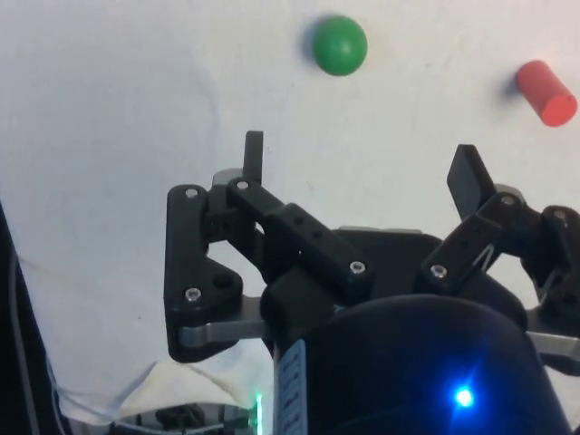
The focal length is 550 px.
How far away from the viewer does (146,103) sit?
0.48 metres

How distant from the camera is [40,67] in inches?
17.78

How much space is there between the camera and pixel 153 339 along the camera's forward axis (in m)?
0.69

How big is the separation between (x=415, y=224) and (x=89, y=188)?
332mm

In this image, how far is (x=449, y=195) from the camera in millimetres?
562

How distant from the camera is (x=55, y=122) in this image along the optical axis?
48.6cm

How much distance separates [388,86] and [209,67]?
15.3 centimetres

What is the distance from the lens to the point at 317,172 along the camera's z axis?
1.756 ft

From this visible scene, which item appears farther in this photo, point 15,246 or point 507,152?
point 15,246

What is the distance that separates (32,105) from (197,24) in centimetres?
16.1

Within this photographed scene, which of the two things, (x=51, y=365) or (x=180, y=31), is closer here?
(x=180, y=31)

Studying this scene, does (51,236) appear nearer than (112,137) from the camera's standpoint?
No

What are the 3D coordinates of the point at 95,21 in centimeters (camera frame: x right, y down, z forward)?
(-15.2, -15.9, 43.0)

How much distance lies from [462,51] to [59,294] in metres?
0.49

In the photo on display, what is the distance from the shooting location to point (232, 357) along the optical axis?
0.72 meters

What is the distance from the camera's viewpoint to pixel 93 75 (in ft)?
1.51

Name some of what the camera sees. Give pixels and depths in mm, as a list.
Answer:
- cylinder [546, 92]: 440 mm

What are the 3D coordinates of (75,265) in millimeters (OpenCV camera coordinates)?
(-235, 42, 602)
